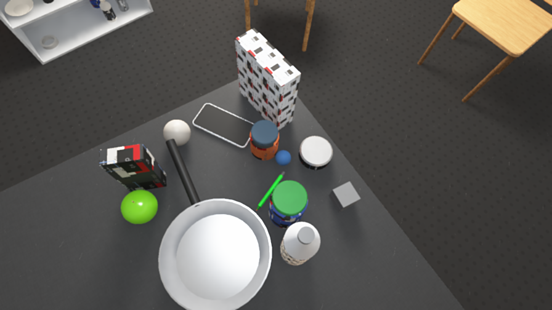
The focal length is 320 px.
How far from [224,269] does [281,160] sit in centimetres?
28.5

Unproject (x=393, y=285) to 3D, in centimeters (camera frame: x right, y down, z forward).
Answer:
(26.4, 29.3, 71.5)

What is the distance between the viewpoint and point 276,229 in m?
0.753

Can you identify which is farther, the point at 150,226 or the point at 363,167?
the point at 363,167

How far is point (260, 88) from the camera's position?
775 mm

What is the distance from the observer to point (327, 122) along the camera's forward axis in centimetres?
194.7

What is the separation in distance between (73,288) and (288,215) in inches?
19.30

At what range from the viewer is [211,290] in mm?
689

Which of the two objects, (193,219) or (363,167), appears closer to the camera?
(193,219)

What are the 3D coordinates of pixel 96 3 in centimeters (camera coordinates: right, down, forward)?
(-123.4, -103.9, 218.2)

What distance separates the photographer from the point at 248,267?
28.02 inches

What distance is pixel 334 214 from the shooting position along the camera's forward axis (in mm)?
775

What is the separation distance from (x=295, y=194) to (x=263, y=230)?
0.125 meters

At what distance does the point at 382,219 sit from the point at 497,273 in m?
1.306

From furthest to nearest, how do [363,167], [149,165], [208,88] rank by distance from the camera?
[208,88], [363,167], [149,165]

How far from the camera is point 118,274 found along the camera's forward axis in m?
0.696

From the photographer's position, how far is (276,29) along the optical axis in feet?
7.346

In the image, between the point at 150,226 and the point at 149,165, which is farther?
the point at 150,226

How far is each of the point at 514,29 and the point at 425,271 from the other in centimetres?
164.9

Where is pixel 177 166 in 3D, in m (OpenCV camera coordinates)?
(-0.231, 0.028, 0.741)

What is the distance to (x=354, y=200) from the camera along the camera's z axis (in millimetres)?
741

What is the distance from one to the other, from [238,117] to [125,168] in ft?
1.057

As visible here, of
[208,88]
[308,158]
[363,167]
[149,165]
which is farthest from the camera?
[208,88]
